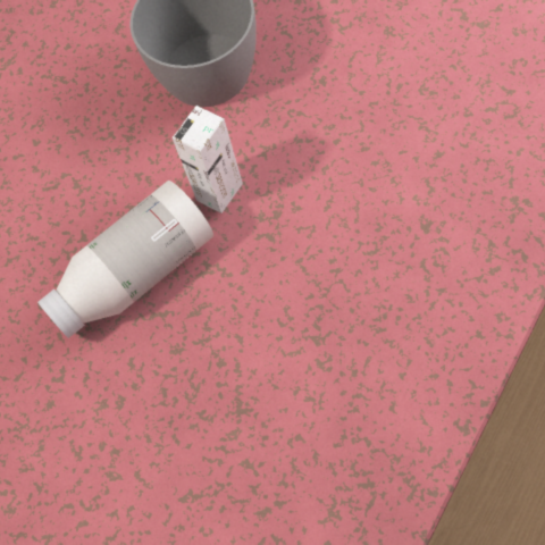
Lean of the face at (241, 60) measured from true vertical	6 degrees
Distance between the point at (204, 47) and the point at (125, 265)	201 millimeters
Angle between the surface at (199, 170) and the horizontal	90 degrees
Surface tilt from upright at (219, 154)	0 degrees
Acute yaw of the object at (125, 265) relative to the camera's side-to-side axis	41 degrees
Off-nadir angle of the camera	25 degrees
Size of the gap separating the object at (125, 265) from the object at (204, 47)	71 millimeters
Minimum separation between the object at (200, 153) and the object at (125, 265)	12 millimeters
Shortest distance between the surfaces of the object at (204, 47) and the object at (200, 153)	44 millimeters
